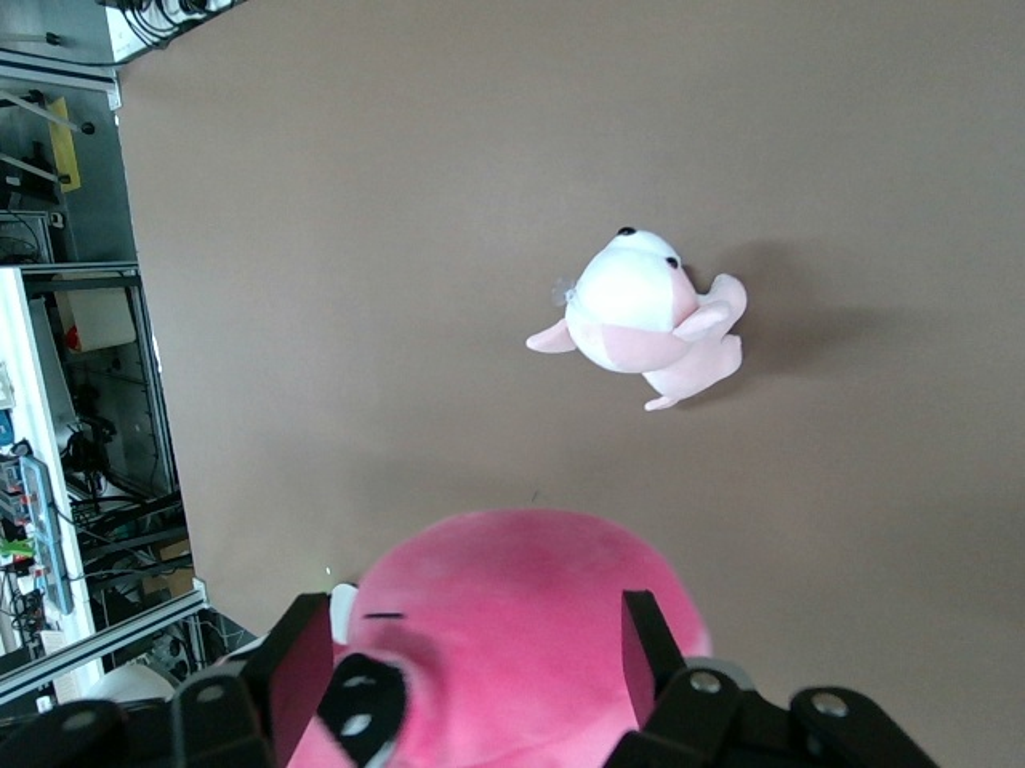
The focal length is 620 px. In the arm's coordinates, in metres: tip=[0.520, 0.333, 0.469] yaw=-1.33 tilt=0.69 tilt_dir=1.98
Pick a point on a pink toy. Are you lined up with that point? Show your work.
Pink toy: pixel (514, 623)
Going straight down, the gripper lands at: (549, 562)
Error right in the image ≈ 0.003 m
Error up in the image ≈ -0.010 m
Image right, in the arm's axes = (cos(yaw), sin(yaw)) = (cos(-1.33), sin(-1.33)) = (0.238, -0.971)
Image up, in the arm's axes = (-sin(yaw), cos(yaw)) = (0.971, 0.238)
Move = error right * image right + error up * image up = 0.003 * (0.238, -0.971) + (-0.010) * (0.971, 0.238) = (-0.009, -0.005) m
Goal = tip + move = (0.520, 0.333) + (-0.009, -0.005) = (0.511, 0.328) m
Length of the move = sqrt((-0.009)^2 + (-0.005)^2) = 0.010 m
Lined up (within 0.02 m)? 0.010 < 0.02, so yes
